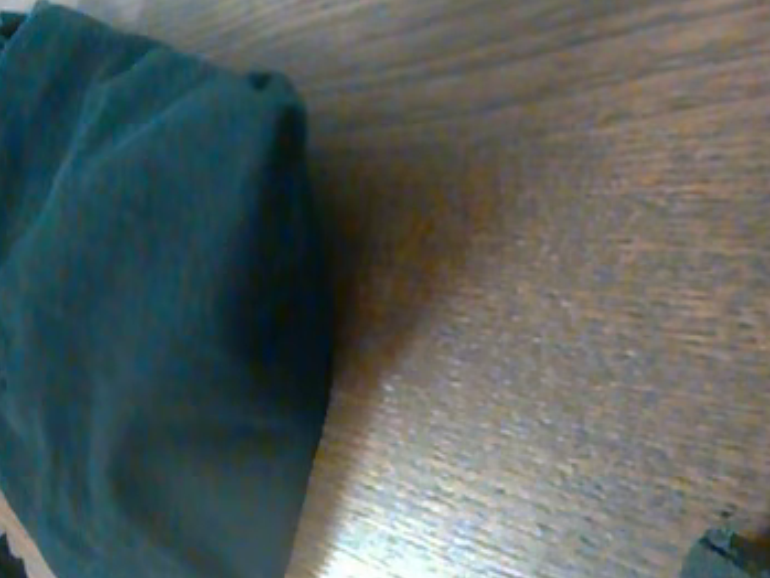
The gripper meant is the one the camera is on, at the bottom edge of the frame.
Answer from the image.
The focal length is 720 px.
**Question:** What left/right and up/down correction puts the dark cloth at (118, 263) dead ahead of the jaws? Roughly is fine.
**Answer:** The move is 4 centimetres left and 2 centimetres up.

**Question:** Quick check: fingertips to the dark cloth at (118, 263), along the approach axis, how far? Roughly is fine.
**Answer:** Around 5 centimetres to go.

